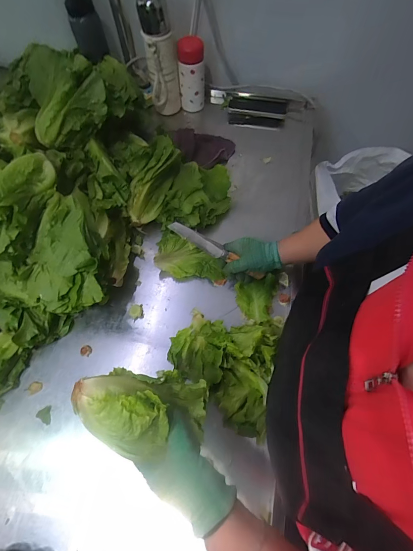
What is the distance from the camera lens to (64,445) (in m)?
0.482

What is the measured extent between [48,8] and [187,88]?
0.498 meters

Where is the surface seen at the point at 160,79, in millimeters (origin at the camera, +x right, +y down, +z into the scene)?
(-116, -492, 730)

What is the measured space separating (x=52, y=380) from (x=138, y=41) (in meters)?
0.876

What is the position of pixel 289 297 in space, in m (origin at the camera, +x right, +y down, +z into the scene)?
(0.163, 0.043, 0.570)

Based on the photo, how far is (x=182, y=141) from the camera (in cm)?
73.8

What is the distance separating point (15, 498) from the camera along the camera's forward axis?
17.71 inches

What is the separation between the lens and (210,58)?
0.898 m

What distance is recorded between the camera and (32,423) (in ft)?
1.604

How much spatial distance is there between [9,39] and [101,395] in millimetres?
1295

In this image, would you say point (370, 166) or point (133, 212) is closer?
point (133, 212)

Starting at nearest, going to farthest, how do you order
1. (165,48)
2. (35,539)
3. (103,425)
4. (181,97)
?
1. (103,425)
2. (35,539)
3. (165,48)
4. (181,97)

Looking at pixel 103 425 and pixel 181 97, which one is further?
pixel 181 97

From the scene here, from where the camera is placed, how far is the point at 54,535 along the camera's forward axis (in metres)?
0.431

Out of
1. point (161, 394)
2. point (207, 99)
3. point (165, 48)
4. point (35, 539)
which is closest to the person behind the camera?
point (161, 394)

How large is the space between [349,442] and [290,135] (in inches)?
33.16

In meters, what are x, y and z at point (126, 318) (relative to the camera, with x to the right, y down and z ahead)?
(-0.155, 0.084, 0.567)

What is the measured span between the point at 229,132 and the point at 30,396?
0.800m

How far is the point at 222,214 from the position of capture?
25.86 inches

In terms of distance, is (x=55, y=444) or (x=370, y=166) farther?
(x=370, y=166)

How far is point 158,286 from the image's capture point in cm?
59.3

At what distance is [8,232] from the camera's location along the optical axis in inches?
16.73

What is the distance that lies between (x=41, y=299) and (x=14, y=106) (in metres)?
0.404
